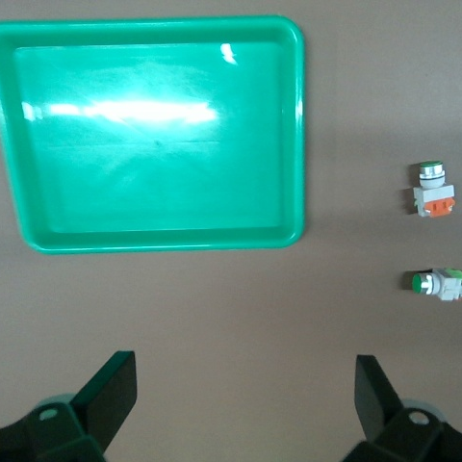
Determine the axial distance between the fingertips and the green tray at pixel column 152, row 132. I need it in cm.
28.2 cm

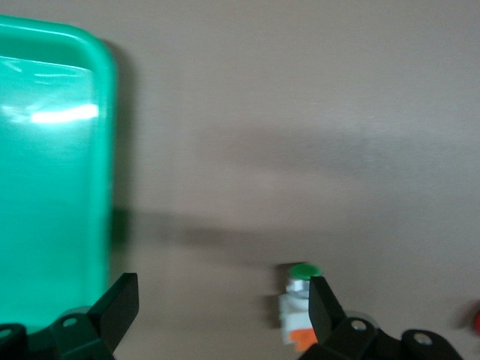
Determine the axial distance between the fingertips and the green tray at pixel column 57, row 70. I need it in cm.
5.2 cm

